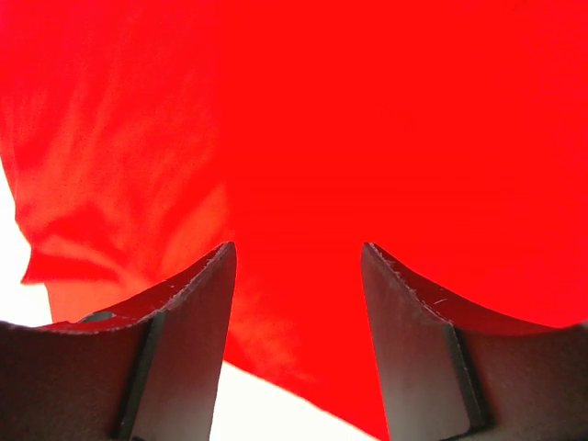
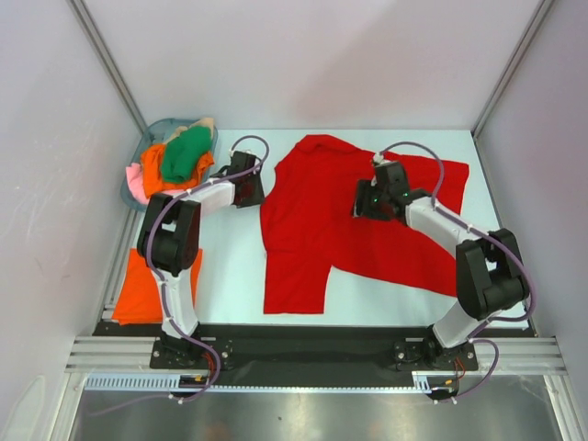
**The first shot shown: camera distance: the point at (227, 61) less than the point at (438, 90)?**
Nope.

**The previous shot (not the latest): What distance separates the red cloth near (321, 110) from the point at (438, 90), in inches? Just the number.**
2.7

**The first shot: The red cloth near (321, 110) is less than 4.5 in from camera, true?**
Nope.

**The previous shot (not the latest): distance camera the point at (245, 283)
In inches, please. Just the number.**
10.7

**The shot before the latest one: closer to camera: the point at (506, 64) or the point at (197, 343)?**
point at (197, 343)

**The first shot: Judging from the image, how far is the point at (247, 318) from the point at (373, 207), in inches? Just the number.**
5.1

